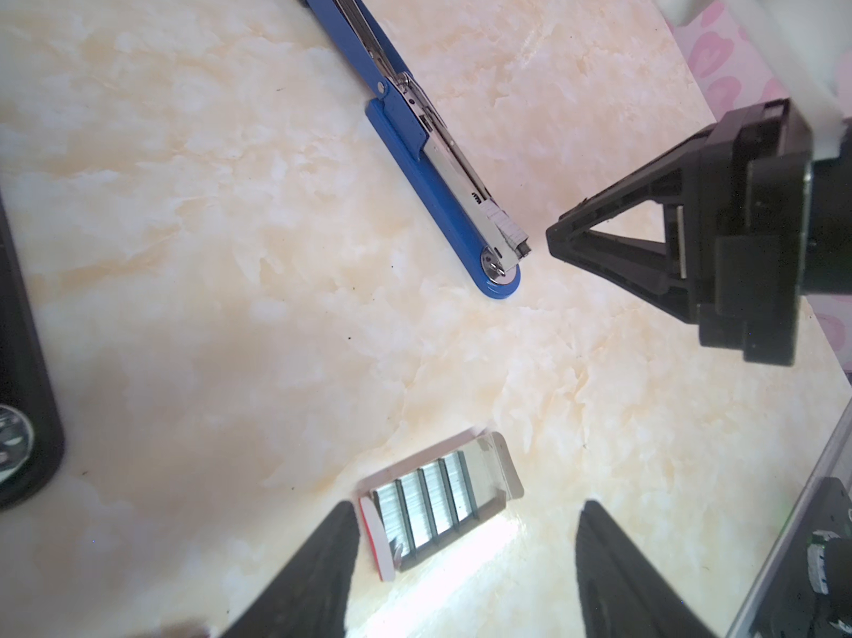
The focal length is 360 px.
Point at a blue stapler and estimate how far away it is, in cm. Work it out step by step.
Pixel: (484, 236)
Edge pixels: (391, 153), (441, 120)
Span in the image = sqrt((441 - 391)**2 + (153 - 120)**2) = 60 px
Physical span ~ 3.9 cm
Depth = focal length * physical span / span in the image = 360 * 3.9 / 60 = 23.4 cm
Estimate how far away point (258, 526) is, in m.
0.161
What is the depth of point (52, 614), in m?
0.129
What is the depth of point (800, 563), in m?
0.310
